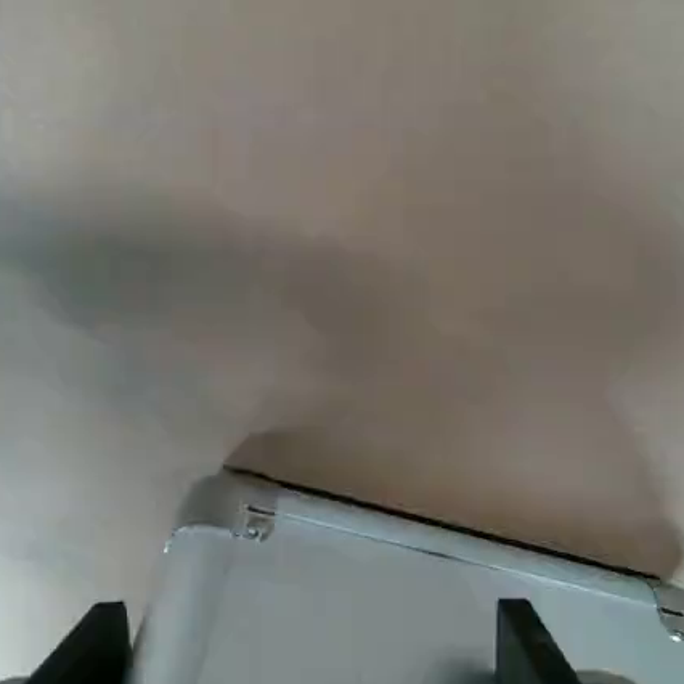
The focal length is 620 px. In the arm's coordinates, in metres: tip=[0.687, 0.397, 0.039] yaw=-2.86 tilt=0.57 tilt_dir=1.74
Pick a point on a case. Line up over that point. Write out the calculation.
Case: pixel (317, 635)
Where the gripper would land: (332, 505)
Offset right in the image ≈ 0.002 m
Offset up in the image ≈ 0.009 m, ignoring height (the point only appears below the landing spot because of the viewpoint)
Image right, in the arm's axes = (cos(yaw), sin(yaw)) = (cos(-2.86), sin(-2.86)) = (-0.961, -0.278)
Image up, in the arm's axes = (-sin(yaw), cos(yaw)) = (0.278, -0.961)
Move = offset right × image right + offset up × image up = 0.002 × (-0.961, -0.278) + 0.009 × (0.278, -0.961) = (0.001, -0.009) m
Target = tip + move = (0.687, 0.397) + (0.001, -0.009) = (0.688, 0.388) m
Distance to move = √(0.001² + (-0.009)²) = 0.009 m
Lined up to begin with (within 0.02 m)? 0.009 < 0.02, so yes
